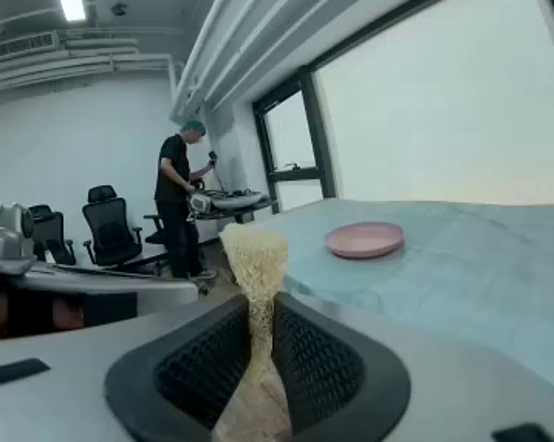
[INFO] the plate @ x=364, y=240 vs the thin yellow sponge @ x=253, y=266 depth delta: 64.5 cm
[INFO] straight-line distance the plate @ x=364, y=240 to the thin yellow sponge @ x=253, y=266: 71.1 cm
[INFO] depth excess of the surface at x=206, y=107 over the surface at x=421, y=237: 213.4 cm
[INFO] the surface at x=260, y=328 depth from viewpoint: 11.2 cm
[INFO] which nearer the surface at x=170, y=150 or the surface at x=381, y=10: The surface at x=381, y=10
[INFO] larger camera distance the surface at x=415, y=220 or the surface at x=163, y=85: The surface at x=163, y=85
